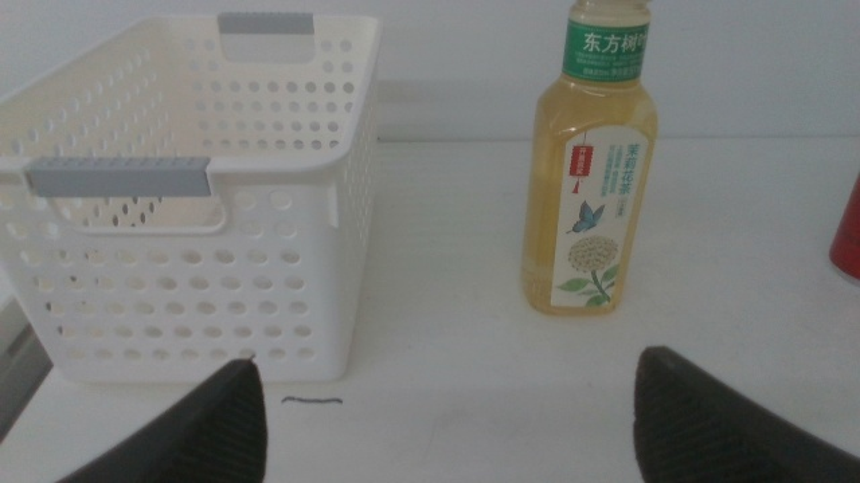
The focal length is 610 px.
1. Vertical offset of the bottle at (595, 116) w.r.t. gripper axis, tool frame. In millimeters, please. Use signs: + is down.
-24
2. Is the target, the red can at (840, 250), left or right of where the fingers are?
right
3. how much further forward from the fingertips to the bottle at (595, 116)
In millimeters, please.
198
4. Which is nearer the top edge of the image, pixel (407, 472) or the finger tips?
the finger tips
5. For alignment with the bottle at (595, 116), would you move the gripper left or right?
right
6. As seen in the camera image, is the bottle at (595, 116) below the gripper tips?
no
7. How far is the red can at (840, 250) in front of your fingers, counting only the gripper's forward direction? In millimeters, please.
282
